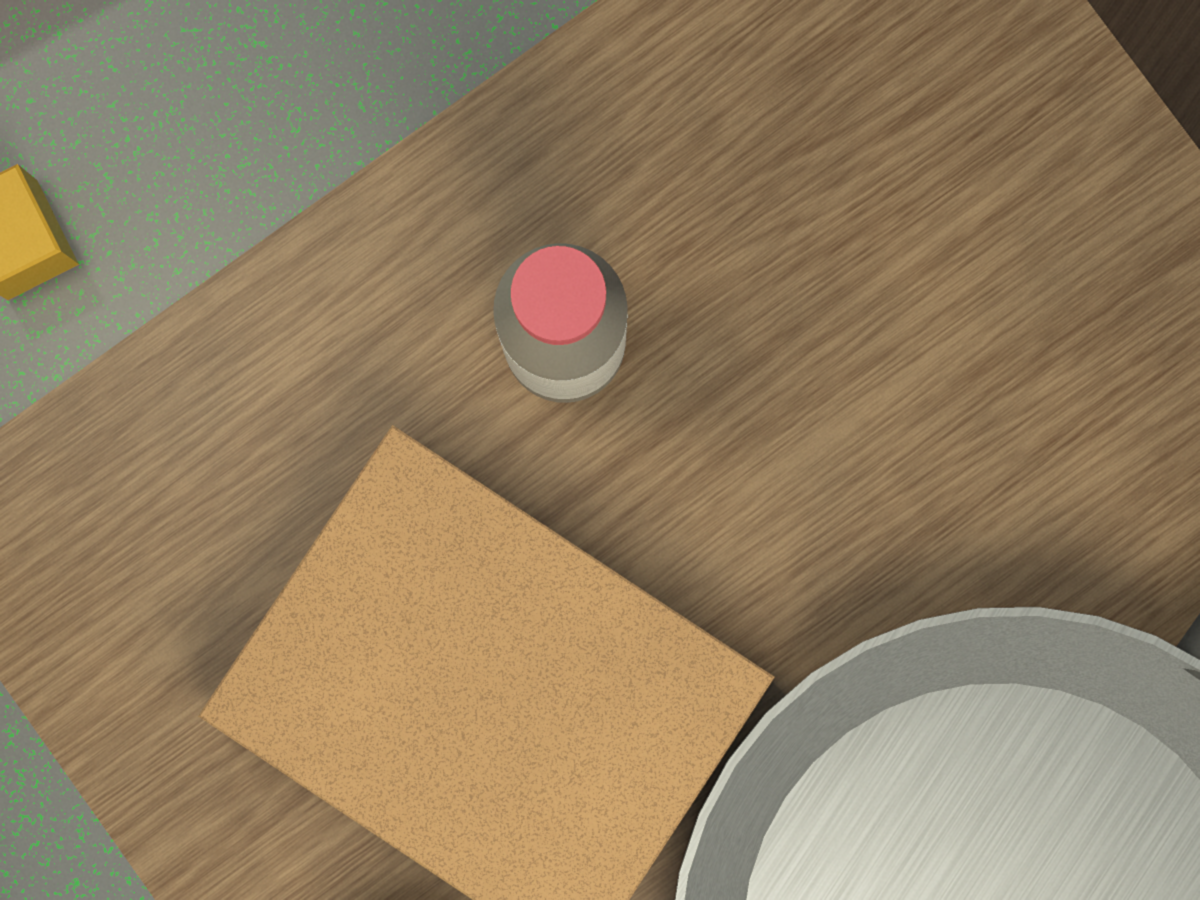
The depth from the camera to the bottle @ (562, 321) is 32.6 in.
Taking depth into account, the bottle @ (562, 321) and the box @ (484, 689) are 5.9 in apart.
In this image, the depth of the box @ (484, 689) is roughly 35.8 in.
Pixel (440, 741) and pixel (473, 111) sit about 9.2 in from each other.
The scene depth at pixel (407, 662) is 35.9 in.
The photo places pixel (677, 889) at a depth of 35.6 in.
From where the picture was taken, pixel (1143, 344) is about 37.9 in away.
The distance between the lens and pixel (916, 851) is 37.2 in.
